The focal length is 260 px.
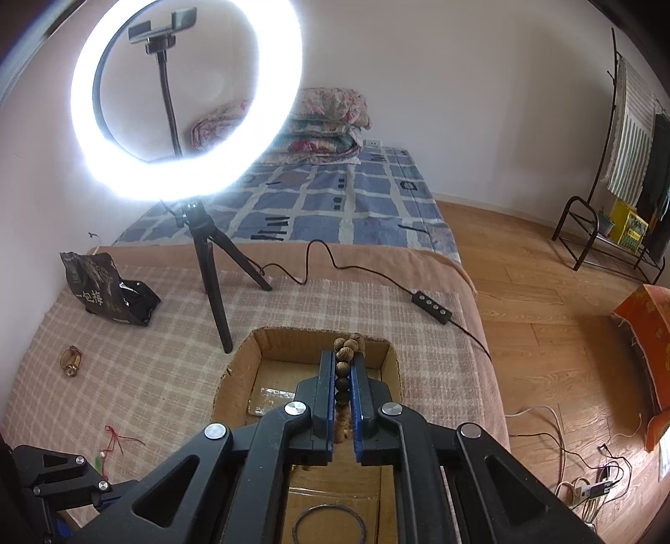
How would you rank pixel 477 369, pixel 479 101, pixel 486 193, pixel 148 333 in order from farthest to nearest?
1. pixel 486 193
2. pixel 479 101
3. pixel 148 333
4. pixel 477 369

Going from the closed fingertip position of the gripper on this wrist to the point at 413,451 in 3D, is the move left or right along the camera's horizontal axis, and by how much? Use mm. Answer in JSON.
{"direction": "right", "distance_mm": 20}

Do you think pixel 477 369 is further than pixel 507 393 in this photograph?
No

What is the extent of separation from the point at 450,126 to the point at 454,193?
442mm

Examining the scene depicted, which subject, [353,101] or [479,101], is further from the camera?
[479,101]

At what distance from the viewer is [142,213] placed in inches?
28.43

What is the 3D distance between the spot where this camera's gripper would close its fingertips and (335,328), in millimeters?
237

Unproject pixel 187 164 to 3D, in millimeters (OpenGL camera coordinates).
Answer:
(-147, 125, -201)

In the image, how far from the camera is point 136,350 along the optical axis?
31.7 cm

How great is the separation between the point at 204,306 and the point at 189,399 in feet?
0.551

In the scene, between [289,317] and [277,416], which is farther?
[289,317]

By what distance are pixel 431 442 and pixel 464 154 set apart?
163.6cm

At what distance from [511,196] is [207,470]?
6.206ft

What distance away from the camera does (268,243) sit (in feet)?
1.688

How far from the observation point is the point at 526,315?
0.813 metres

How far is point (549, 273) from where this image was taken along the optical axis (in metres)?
1.003

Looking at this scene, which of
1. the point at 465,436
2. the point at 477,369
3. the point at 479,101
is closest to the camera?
the point at 465,436

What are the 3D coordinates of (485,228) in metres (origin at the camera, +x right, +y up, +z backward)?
(0.849, 0.358, -1.271)

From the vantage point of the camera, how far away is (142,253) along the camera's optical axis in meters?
0.503

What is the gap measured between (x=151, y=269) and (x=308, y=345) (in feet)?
1.387

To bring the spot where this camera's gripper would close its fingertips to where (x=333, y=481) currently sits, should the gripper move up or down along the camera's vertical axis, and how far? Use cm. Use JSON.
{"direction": "down", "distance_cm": 16.0}

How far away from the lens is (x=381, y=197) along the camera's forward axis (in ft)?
2.410

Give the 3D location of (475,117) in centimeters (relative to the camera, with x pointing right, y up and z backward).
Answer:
(78.9, 98.8, -106.7)

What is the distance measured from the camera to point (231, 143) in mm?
191

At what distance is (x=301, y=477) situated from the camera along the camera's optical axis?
0.215m

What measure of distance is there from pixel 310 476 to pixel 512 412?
0.650 metres

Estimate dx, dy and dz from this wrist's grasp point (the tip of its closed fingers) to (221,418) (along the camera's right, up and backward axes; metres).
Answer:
(-0.116, -0.090, -0.086)
